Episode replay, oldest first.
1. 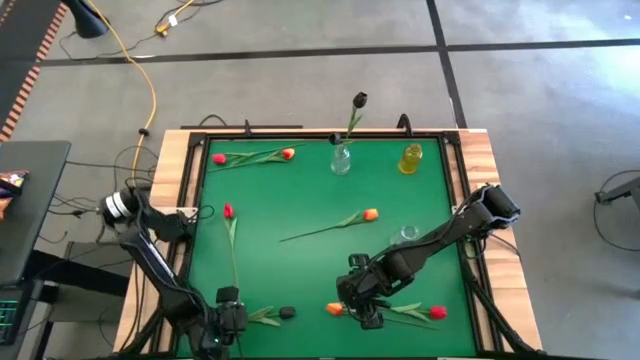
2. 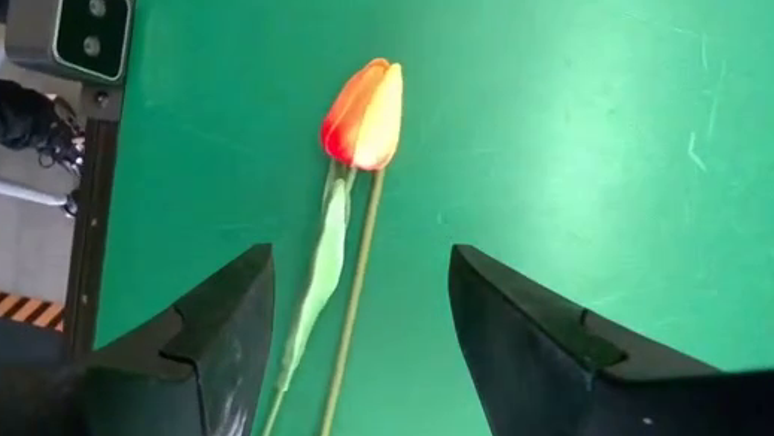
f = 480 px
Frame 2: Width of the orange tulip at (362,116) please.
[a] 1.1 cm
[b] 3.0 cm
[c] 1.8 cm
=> [b]
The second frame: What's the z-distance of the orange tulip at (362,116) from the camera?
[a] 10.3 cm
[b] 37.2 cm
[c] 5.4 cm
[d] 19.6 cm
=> [d]
